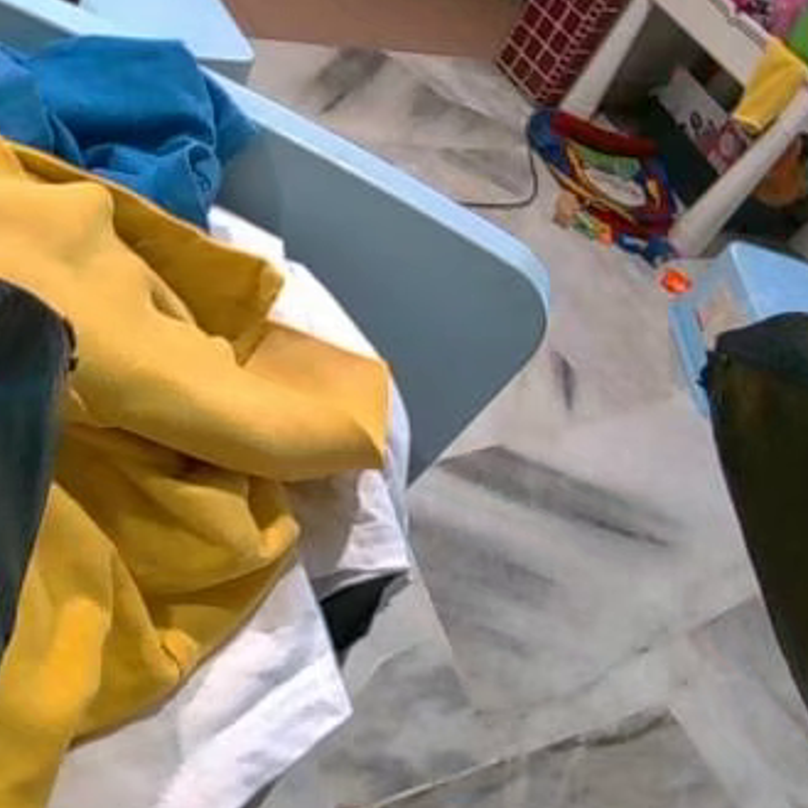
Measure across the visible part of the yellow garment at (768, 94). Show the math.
True size ≈ 14.6 cm
Edges: (749, 133), (790, 52)
Size in the image = √((790 - 749)² + (133 - 52)²) = 91 px
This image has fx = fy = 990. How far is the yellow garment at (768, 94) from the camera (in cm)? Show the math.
Depth = focal length · true size / size in the image = 990 · 14.6 / 91 = 158.8 cm
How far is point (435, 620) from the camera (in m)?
1.095
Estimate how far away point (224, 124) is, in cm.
42.4
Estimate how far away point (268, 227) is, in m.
0.457
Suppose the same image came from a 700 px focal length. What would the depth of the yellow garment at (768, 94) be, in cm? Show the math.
Depth = focal length · true size / size in the image = 700 · 14.6 / 91 = 112.3 cm
